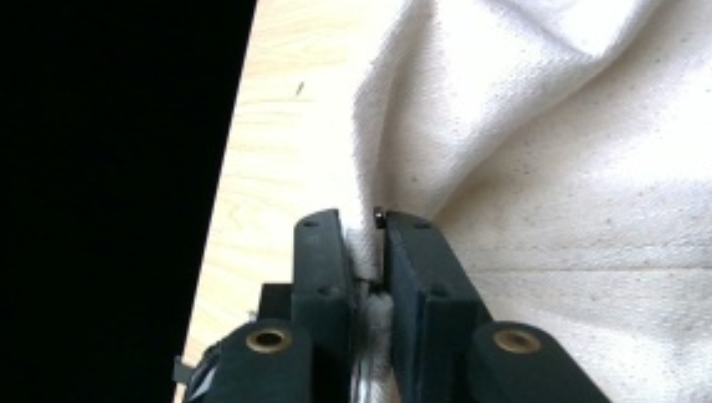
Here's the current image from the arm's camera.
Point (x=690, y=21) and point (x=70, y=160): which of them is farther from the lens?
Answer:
point (x=70, y=160)
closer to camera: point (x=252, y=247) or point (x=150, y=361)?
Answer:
point (x=252, y=247)
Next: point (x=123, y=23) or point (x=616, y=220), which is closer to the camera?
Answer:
point (x=616, y=220)
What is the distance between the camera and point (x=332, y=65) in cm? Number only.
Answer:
48.8
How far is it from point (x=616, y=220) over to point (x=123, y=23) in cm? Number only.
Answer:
107.8
